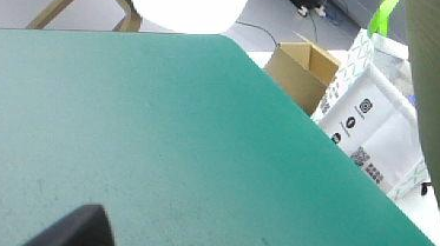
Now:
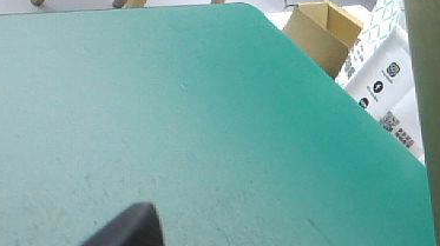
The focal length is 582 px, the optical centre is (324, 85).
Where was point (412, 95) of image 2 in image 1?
[382, 132]
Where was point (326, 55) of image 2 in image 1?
[304, 93]
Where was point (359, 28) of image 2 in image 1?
[337, 67]
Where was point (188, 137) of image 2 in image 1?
[147, 152]
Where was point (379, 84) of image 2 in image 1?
[351, 119]
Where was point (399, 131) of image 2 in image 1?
[369, 166]
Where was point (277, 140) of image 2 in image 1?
[239, 163]
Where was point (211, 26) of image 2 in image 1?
[184, 53]
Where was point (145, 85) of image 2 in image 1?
[110, 102]
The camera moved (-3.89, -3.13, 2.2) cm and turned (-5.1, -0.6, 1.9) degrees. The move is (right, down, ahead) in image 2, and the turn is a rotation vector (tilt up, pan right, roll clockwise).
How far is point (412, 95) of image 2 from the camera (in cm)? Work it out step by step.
In image 1: (382, 132)
Lens distortion: small
With the camera's turn undone = (382, 132) rotated by (5.1, 0.6, -1.9) degrees = (389, 78)
Shift in x = 389 - 412 = -23 px
Pixels from centre = 389 - 324 = 65 px
Depth = (focal length × move right - pixels from centre × move ahead) / shift = (582 × (-3.89) - 65 × 2.2) / (-23) = (-2263.98 - 143) / (-23) = -2406.98 / (-23) = 104.7 cm
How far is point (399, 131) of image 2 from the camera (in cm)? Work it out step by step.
In image 1: (369, 166)
Lens distortion: small
With the camera's turn undone = (369, 166) rotated by (5.1, 0.6, -1.9) degrees = (377, 112)
Shift in x = 377 - 399 = -22 px
Pixels from centre = 377 - 324 = 53 px
Depth = (focal length × move right - pixels from centre × move ahead) / shift = (582 × (-3.89) - 53 × 2.2) / (-22) = (-2263.98 - 116.6) / (-22) = -2380.58 / (-22) = 108.2 cm
